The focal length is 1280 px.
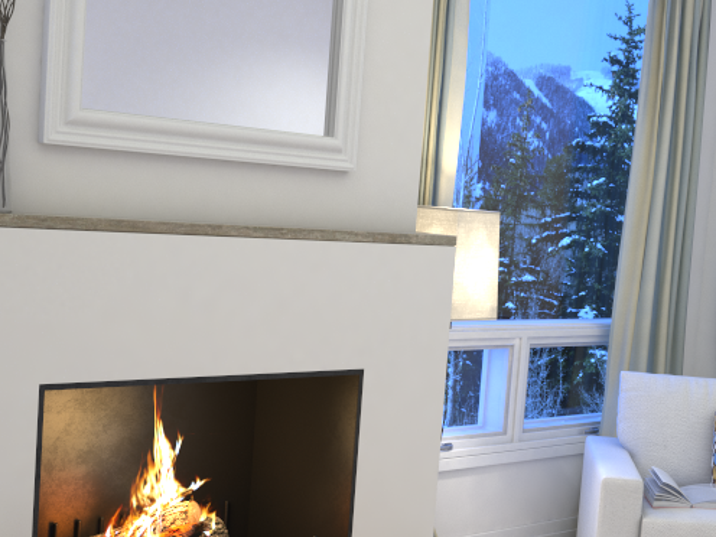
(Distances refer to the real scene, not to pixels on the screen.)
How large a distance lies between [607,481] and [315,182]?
4.19ft

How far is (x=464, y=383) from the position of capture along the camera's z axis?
423cm

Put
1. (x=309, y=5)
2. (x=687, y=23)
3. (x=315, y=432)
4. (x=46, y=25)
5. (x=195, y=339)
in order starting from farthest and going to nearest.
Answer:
(x=687, y=23)
(x=315, y=432)
(x=309, y=5)
(x=195, y=339)
(x=46, y=25)

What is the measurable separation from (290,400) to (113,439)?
0.48m

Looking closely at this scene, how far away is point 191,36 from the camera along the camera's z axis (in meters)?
3.00

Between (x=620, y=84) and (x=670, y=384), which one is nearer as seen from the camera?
(x=670, y=384)

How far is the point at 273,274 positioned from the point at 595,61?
198 cm

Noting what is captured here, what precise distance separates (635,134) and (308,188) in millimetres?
1730

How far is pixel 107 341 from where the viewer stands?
112 inches

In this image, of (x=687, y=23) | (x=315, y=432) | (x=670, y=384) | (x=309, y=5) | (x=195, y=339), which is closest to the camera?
(x=195, y=339)

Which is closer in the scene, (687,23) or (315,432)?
(315,432)

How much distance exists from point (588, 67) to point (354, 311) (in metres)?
1.75

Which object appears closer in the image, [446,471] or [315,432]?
[315,432]

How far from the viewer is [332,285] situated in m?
3.21

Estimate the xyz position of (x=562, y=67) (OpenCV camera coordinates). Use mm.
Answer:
(718, -707, 4470)

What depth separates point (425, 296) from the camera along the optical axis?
11.2 feet

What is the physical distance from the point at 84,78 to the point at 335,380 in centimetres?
103

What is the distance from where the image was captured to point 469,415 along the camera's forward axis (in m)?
4.27

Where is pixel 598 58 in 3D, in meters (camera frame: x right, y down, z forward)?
(0.87, -0.76, 4.59)

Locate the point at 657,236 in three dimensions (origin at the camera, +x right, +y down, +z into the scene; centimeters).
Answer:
(110, -12, 462)

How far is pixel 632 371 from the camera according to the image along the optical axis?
166 inches

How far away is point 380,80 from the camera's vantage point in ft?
11.0

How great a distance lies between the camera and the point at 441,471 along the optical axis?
13.7ft
